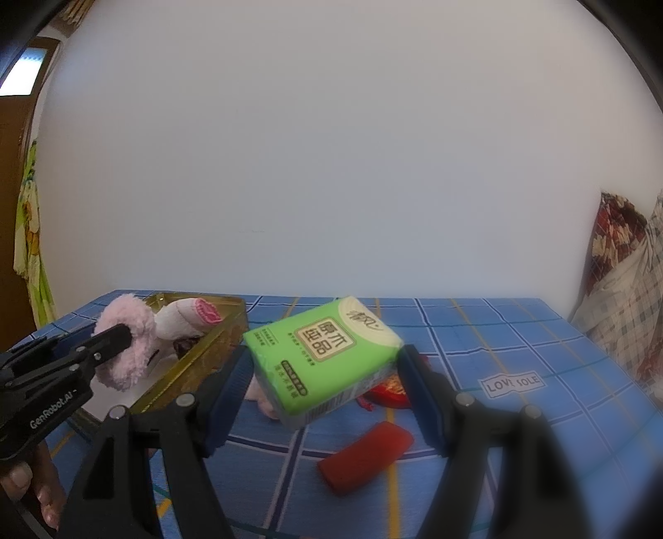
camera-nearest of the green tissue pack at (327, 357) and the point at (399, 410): the green tissue pack at (327, 357)
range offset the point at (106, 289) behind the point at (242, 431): 36.6 cm
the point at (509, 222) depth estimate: 42.8 cm
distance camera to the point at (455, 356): 29.4 cm
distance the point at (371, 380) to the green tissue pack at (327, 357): 2.3 cm
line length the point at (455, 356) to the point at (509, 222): 34.5 cm
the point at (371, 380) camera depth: 11.1 cm
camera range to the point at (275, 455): 16.7 cm
